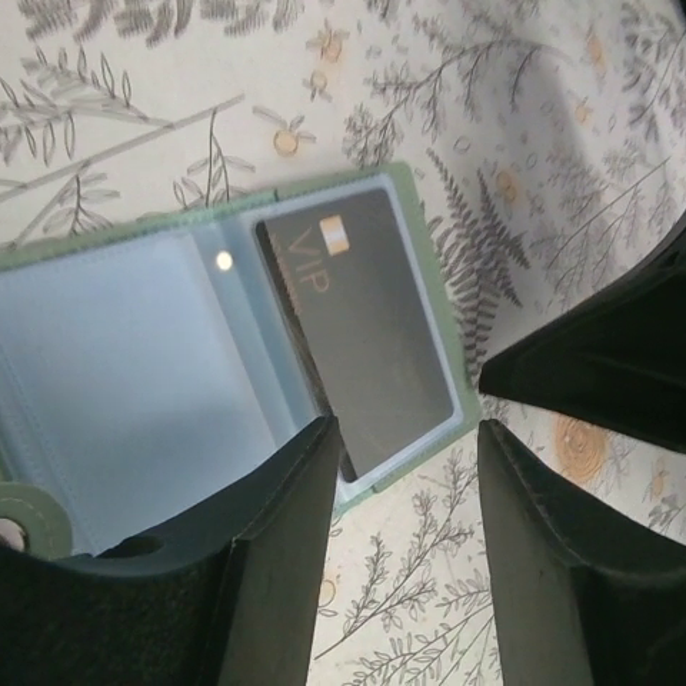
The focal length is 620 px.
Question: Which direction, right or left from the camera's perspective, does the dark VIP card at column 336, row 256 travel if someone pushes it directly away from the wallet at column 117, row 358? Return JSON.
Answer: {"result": "right"}

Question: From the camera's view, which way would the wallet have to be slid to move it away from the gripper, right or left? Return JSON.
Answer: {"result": "left"}

